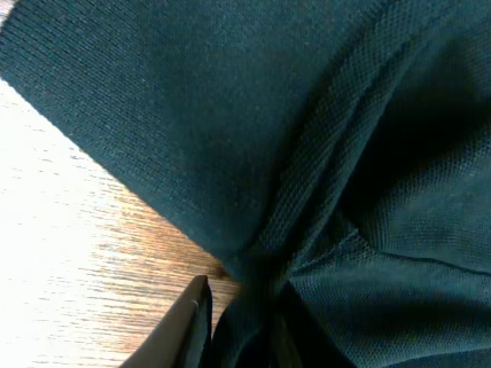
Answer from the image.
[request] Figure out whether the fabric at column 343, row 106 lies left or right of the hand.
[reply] Horizontally, the fabric at column 343, row 106 is offset from the gripper to the right.
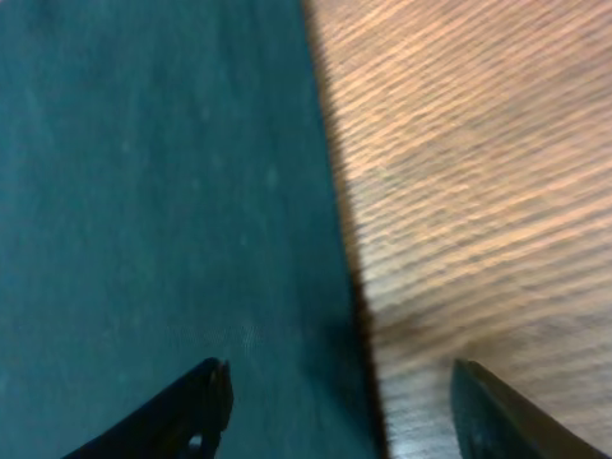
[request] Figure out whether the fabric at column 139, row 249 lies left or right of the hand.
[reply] Horizontally, the fabric at column 139, row 249 is offset from the gripper to the left.
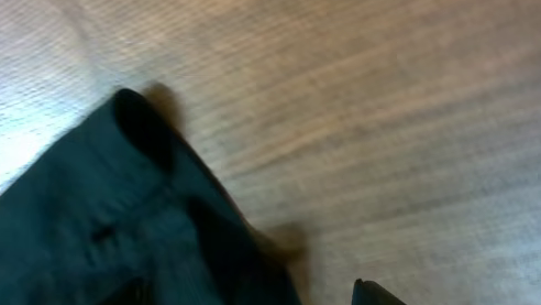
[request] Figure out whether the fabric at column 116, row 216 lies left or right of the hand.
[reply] Horizontally, the fabric at column 116, row 216 is offset from the gripper to the left.
